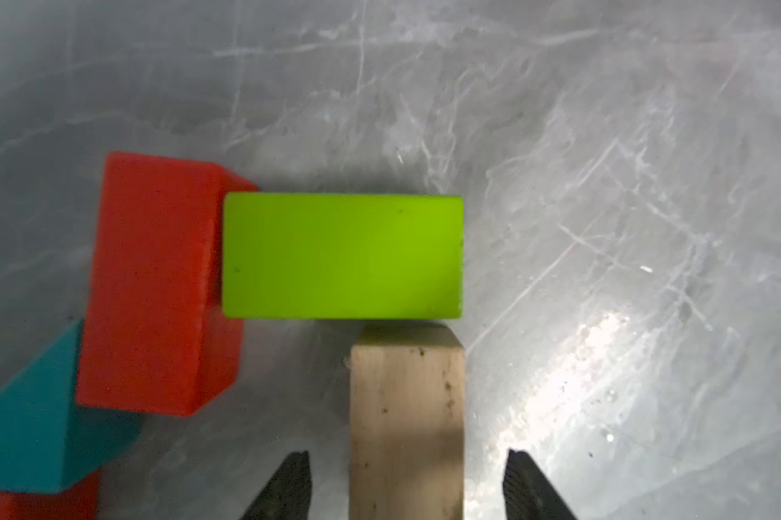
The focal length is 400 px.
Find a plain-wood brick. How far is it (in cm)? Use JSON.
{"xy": [407, 443], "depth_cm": 9.0}
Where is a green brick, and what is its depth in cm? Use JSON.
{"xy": [341, 256], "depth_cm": 9.8}
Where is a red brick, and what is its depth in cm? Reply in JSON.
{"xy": [154, 284], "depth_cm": 9.7}
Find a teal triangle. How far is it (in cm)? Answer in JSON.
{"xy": [19, 443], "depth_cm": 9.6}
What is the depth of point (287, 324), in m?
0.126
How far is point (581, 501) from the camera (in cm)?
12.7
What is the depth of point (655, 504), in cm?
12.8
